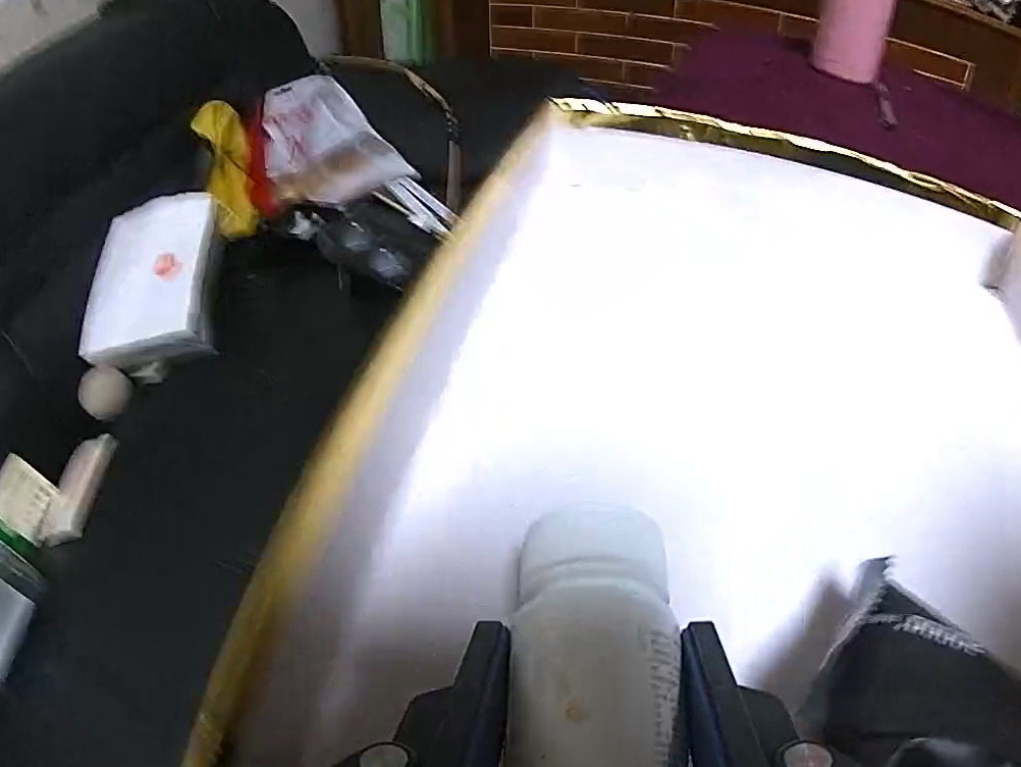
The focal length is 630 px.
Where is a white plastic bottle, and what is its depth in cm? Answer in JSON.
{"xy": [589, 659], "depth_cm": 10.7}
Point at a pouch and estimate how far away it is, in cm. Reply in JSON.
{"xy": [895, 649], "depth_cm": 10.7}
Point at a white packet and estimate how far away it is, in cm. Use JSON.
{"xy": [156, 282], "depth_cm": 61.6}
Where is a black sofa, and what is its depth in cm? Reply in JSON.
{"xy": [165, 522], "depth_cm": 53.4}
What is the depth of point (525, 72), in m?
1.010
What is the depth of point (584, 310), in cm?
20.3
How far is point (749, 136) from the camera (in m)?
0.220
